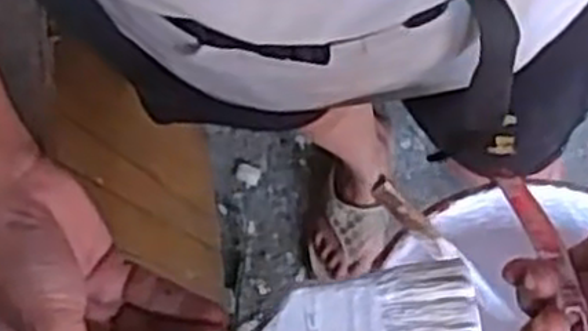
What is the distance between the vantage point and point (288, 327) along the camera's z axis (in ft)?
1.408

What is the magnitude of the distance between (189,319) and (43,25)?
0.598ft

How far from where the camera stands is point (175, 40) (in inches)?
17.35

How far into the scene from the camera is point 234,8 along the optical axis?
0.365 m

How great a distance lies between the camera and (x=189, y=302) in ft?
1.471

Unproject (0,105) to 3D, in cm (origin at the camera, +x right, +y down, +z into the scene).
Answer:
(-12.1, -2.5, 42.8)

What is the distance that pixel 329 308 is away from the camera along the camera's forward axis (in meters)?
0.429

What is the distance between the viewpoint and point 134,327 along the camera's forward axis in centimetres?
45.9

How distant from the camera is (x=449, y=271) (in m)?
0.437

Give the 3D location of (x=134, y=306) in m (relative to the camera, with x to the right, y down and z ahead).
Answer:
(-0.072, 0.065, 0.458)

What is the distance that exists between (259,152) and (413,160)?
0.217m

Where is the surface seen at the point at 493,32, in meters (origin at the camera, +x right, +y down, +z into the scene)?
(0.085, -0.057, 0.416)

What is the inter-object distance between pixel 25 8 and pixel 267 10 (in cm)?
20.3

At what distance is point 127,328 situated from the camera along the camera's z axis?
1.505 ft

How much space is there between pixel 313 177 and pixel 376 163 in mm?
135

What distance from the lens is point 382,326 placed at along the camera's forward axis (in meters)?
0.430

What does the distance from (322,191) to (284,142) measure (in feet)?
0.357

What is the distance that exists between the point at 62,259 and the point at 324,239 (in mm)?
923
